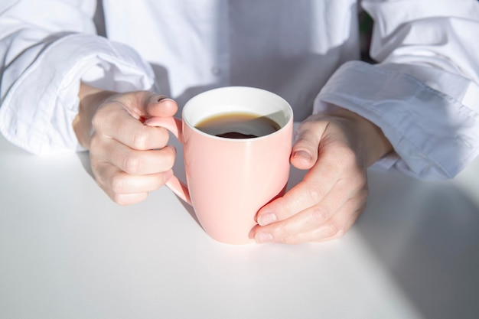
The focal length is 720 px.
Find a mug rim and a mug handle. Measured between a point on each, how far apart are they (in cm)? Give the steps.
Mug rim: pixel (236, 88), depth ≈ 57.6 cm
Mug handle: pixel (178, 135), depth ≈ 56.3 cm
Gap in the image plane ≈ 5.9 cm
Depth gap = 57.6 - 56.3 = 1.3 cm
Total distance = √(gap in the image plane² + depth gap²) = √(5.9² + 1.3²) = 6.0 cm
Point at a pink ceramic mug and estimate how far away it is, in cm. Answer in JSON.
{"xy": [232, 161], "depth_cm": 51.4}
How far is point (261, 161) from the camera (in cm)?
52.0
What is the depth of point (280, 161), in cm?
53.5
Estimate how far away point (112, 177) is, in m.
0.605
